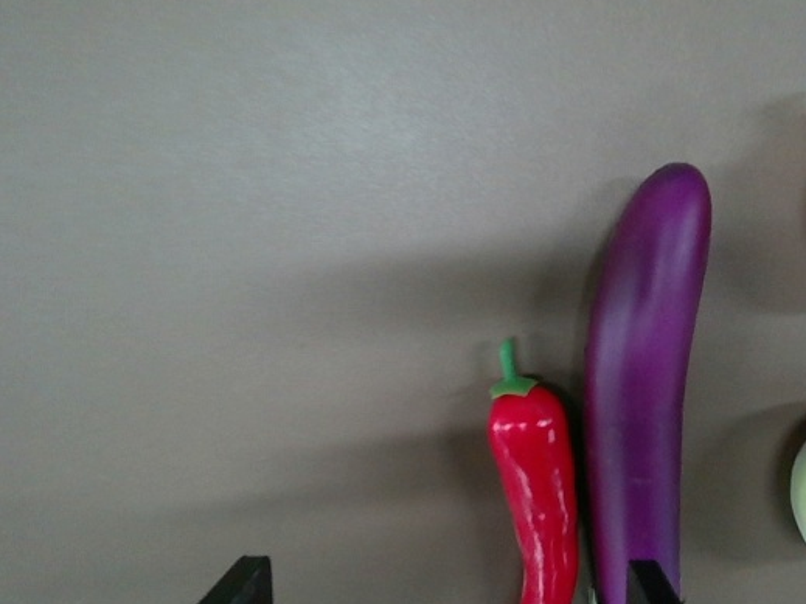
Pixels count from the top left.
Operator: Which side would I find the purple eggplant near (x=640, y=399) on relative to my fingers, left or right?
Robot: Right, that's it.
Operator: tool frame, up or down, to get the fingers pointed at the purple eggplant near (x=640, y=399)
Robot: It's up in the gripper's frame.
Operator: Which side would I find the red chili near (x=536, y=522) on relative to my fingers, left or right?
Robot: Right, that's it.
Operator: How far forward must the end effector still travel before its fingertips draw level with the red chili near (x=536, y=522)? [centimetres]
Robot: Still 8.1 centimetres.
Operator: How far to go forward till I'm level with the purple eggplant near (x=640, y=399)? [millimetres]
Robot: Roughly 63 millimetres ahead of the tips.
